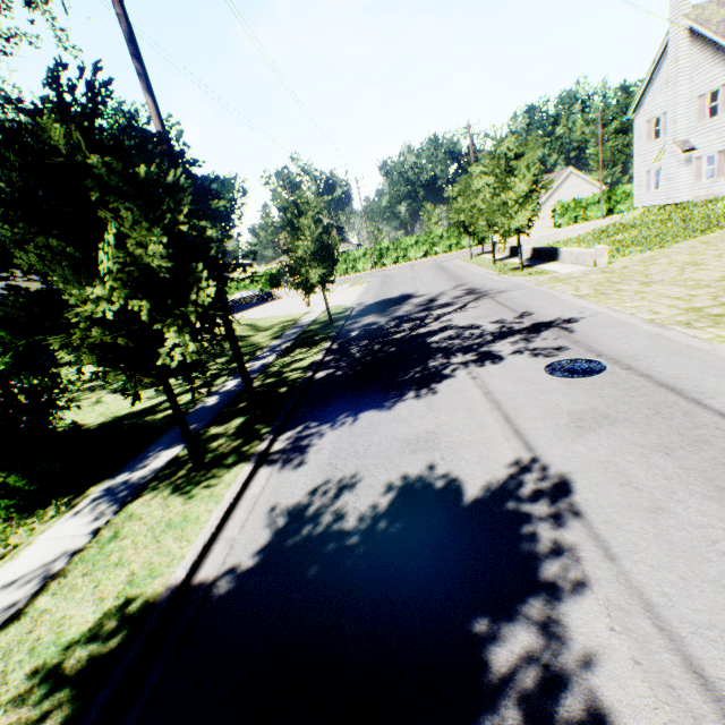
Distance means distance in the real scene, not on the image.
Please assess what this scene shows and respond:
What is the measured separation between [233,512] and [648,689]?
4989 mm

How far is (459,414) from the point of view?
22.5 ft

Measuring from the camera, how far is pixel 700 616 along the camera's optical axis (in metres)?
2.89

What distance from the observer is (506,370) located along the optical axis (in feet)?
27.0

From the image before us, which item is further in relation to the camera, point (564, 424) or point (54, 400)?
point (54, 400)

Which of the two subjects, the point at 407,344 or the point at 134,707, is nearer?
the point at 134,707

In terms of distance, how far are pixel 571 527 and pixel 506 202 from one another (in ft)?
64.4

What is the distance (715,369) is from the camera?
630cm

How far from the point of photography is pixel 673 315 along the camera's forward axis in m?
9.11

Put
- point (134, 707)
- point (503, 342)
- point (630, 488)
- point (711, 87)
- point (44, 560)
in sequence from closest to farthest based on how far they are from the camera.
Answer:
point (134, 707) < point (630, 488) < point (44, 560) < point (503, 342) < point (711, 87)

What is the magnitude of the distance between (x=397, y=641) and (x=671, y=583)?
8.06 feet

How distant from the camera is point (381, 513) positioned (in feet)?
15.7

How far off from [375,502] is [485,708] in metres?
2.56

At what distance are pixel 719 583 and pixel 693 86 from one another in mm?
33030

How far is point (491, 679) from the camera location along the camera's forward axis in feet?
9.21

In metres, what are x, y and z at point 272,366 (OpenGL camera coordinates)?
(-3.20, -0.14, -12.90)

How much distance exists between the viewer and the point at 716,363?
6508 millimetres

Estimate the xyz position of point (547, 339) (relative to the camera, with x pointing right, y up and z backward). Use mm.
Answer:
(4890, 613, -9570)

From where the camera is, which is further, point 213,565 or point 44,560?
point 44,560

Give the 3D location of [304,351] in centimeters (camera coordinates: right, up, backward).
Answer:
(-224, 41, -1395)

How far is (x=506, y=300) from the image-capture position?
1488cm

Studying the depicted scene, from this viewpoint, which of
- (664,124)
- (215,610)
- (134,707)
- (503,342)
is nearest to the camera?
(134,707)

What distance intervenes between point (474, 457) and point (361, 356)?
6931 millimetres
